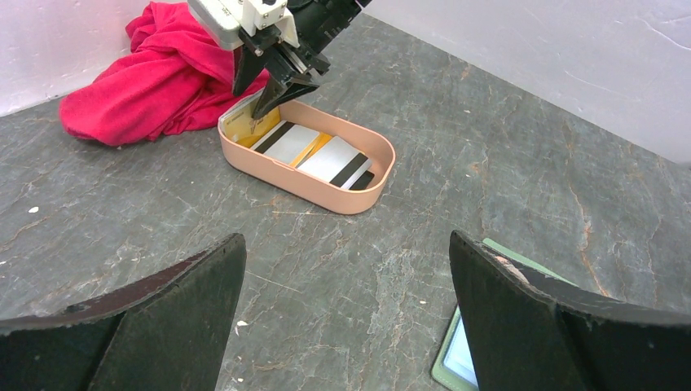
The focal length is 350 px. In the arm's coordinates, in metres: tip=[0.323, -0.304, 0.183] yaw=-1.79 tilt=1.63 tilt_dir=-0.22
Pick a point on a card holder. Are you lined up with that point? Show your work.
Card holder: at (344, 201)
Going straight down, the gripper lands at: (323, 368)
Offset right in the picture ≈ 0.012 m
Offset up in the picture ≈ 0.144 m
Picture right, in the arm's axes = (cos(yaw), sin(yaw)) = (cos(-1.79), sin(-1.79)) = (-0.217, -0.976)
Picture up, in the arm's axes = (-sin(yaw), cos(yaw)) = (0.976, -0.217)
Move = offset right * picture right + offset up * picture up = 0.012 * (-0.217, -0.976) + 0.144 * (0.976, -0.217) = (0.138, -0.043) m
Goal = tip + move = (0.323, -0.304) + (0.138, -0.043) = (0.461, -0.347) m
Distance to move = sqrt(0.138^2 + (-0.043)^2) = 0.145 m
Lined up (within 0.02 m)? 0.145 >= 0.02, so no
